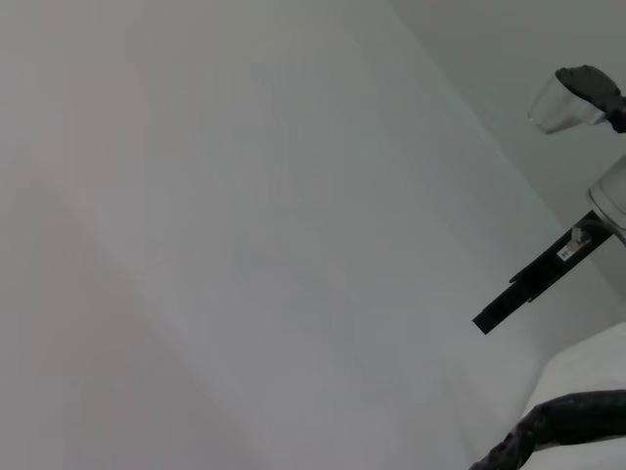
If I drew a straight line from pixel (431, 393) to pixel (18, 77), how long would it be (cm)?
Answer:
about 42.5 centimeters
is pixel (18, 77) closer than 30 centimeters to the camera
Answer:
no
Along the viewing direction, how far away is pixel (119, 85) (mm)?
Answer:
about 484 millimeters
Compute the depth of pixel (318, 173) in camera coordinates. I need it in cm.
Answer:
about 57.6 centimeters
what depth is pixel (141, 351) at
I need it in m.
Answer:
about 0.404 meters
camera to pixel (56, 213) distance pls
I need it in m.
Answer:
about 0.412 meters
